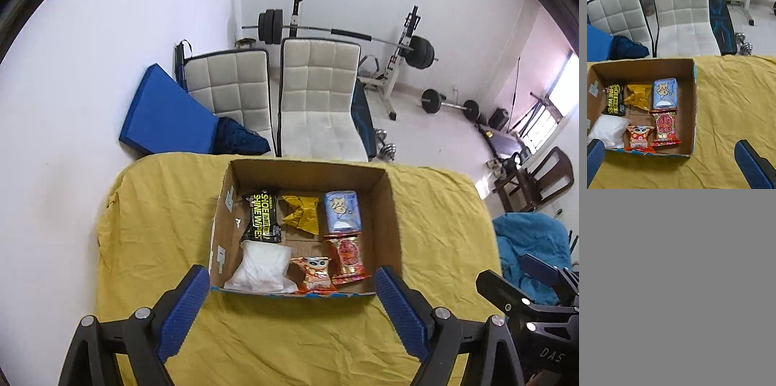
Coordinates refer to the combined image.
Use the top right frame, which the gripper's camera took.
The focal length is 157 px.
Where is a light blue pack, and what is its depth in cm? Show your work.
Pixel: (665, 93)
Endpoints: (652, 94), (677, 94)
Size in pixels = 677 - 652 = 25 px
True size ≈ 7.0 cm
Distance from the camera = focal length × true size / size in pixels = 157 × 7.0 / 25 = 44.0 cm
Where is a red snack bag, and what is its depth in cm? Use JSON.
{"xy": [665, 128], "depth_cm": 40.4}
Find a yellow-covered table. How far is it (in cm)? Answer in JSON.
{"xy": [747, 106], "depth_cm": 43.5}
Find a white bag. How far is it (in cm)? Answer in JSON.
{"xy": [609, 130], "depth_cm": 38.9}
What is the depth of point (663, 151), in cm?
40.5
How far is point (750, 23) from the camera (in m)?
1.559
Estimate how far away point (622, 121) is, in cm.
42.5
